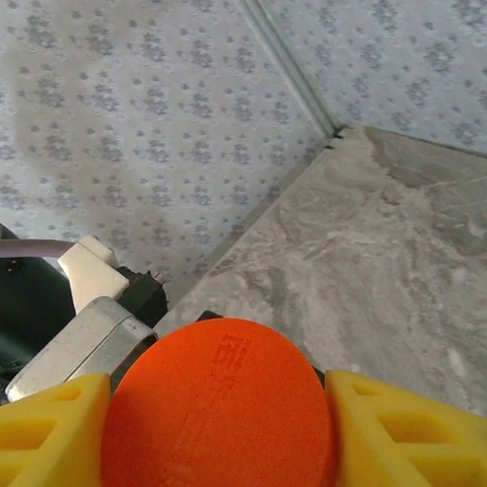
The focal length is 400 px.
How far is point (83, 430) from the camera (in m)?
0.072
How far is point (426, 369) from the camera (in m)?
0.446
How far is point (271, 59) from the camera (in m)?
0.749
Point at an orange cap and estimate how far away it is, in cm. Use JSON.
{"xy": [221, 406], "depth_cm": 7.9}
